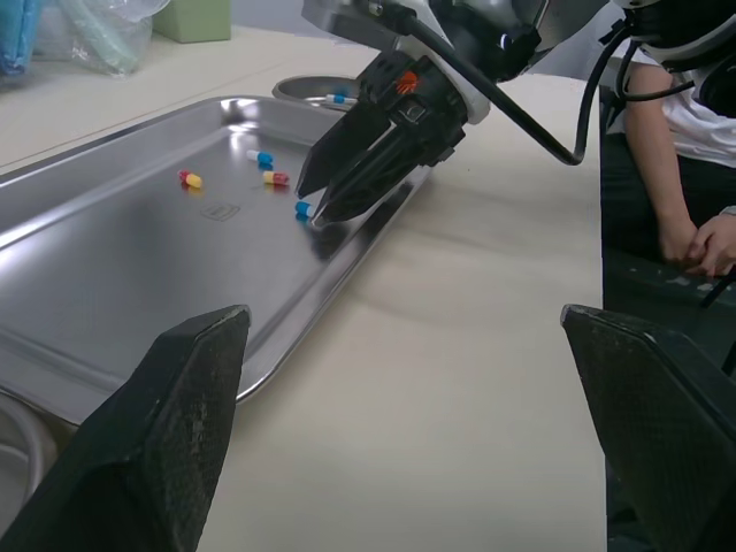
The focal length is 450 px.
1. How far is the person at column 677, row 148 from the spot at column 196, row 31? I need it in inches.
That's roughly 36.7 inches.
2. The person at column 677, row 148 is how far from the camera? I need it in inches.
Roughly 36.6 inches from the viewpoint.
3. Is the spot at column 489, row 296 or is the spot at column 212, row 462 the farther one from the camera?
The spot at column 489, row 296 lies farther out.
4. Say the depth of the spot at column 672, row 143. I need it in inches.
I'd estimate 35.3 inches.
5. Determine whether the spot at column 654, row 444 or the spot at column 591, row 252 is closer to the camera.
The spot at column 654, row 444 is in front.
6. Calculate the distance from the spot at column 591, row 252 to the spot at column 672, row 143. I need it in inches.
32.5 inches or so.
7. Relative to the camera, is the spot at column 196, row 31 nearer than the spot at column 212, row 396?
no
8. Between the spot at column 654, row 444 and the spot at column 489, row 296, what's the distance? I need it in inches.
About 6.0 inches, straight-line.
